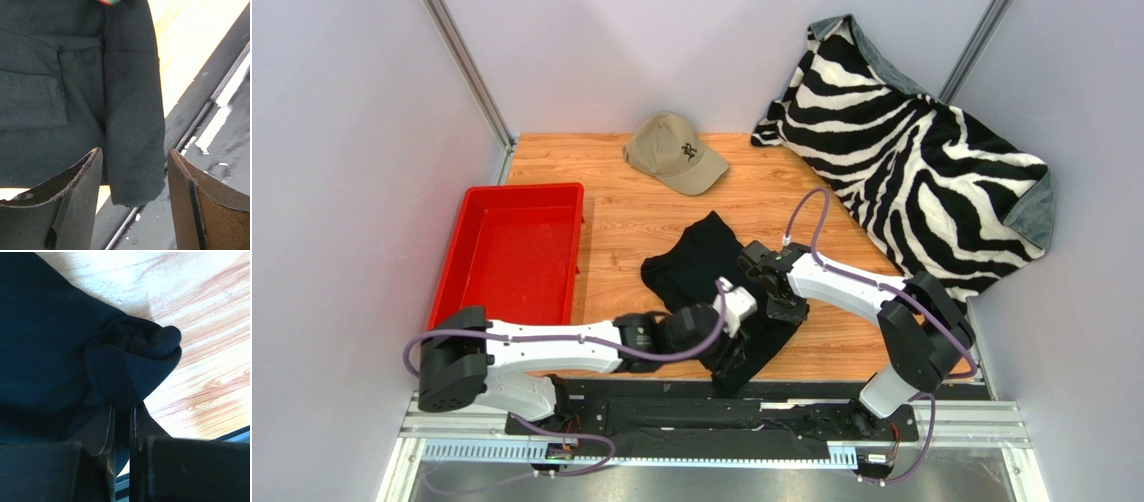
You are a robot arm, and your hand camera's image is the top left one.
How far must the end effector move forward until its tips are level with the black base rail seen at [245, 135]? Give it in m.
0.087 m
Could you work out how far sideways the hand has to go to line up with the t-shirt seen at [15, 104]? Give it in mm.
Left by 112 mm
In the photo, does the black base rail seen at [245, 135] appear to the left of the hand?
No
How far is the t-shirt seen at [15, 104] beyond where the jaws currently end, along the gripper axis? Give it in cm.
6.7 cm
